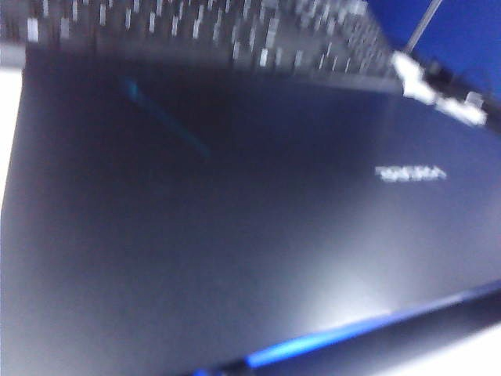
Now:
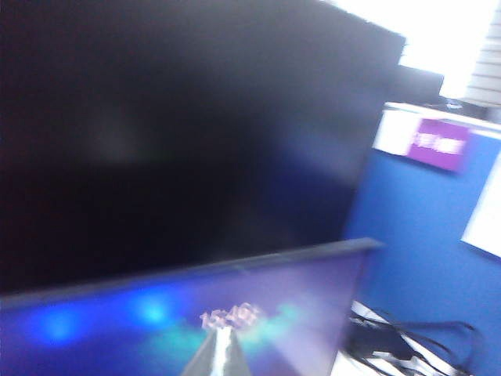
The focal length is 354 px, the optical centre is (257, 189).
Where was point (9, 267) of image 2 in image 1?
out of view
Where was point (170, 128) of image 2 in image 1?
out of view
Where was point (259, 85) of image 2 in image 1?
out of view
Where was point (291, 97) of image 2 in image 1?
out of view
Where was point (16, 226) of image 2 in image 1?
out of view
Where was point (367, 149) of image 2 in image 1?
out of view
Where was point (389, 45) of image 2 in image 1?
out of view
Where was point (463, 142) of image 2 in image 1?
out of view
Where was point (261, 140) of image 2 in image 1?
out of view
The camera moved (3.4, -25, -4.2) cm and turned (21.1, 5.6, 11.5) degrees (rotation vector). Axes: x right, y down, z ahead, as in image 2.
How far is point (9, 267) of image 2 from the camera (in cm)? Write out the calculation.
Match in image 1: out of view, so can't triangulate
Estimated depth ≈ 31.0 cm
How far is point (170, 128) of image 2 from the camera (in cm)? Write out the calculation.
Match in image 1: out of view, so can't triangulate
Estimated depth ≈ 34.0 cm
